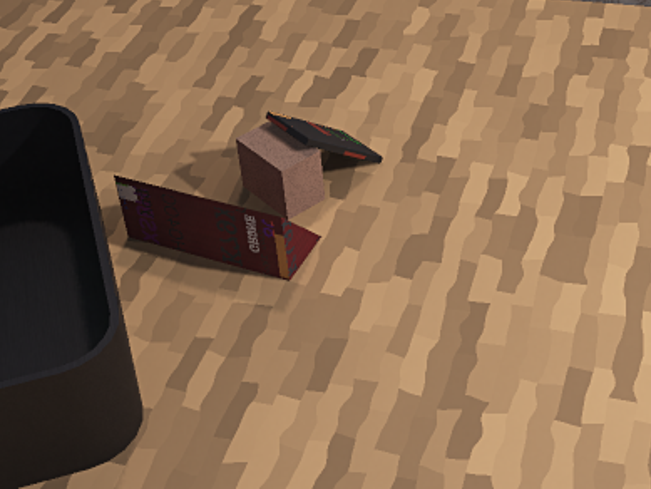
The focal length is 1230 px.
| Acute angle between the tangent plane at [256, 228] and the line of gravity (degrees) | 0 |
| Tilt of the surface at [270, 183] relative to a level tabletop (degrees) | 90 |
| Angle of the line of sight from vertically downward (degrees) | 49 |
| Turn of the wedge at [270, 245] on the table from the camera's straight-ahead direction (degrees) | 60 |
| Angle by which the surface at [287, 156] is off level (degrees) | 1 |
